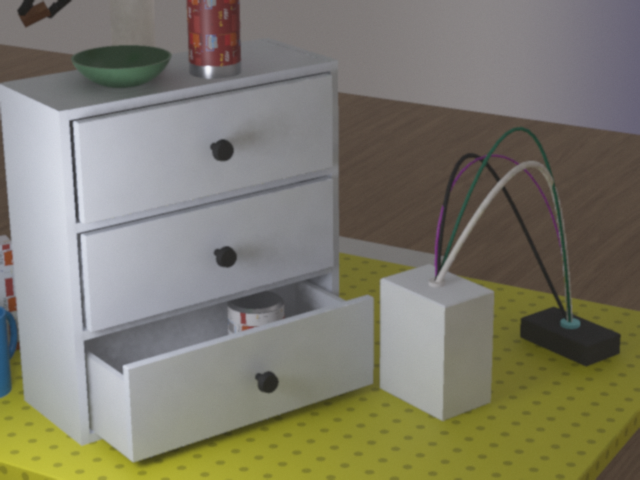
does the block located at x=35, y=14 exceed 4 metres in distance from the camera
[A] Yes
[B] No
[B]
distance from camera to the spot at x=438, y=336?
[A] 0.74 metres
[B] 1.21 metres
[C] 3.24 metres
[D] 1.98 metres
[D]
For my depth test, please say which of the spot at x=639, y=256 and the bowl located at x=121, y=58 is the farther object.
[A] the bowl located at x=121, y=58
[B] the spot at x=639, y=256
[B]
quick check: the spot at x=201, y=8 or the spot at x=56, y=5 closer to cam?
[A] the spot at x=201, y=8
[B] the spot at x=56, y=5
[A]
The spot at x=453, y=373 is how far from the camera?
[A] 2.00 metres
[B] 1.33 metres
[A]
what depth is the spot at x=34, y=128 at
[A] 3.04 metres
[B] 0.71 metres
[C] 1.87 metres
[D] 1.15 metres
[C]
Estimate how far from the lens the spot at x=138, y=353 is.
[A] 2.05 metres
[B] 0.96 metres
[A]
what is distance between the spot at x=34, y=128 and the block located at x=35, y=14
[A] 1.08 metres
[B] 1.88 metres
[C] 3.29 metres
[A]
